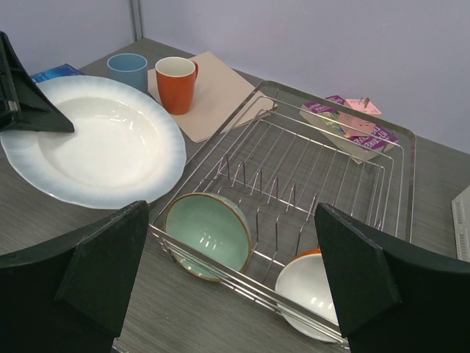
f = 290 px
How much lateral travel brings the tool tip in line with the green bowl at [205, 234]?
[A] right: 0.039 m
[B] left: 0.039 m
B
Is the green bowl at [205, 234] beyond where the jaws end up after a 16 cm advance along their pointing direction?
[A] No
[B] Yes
A
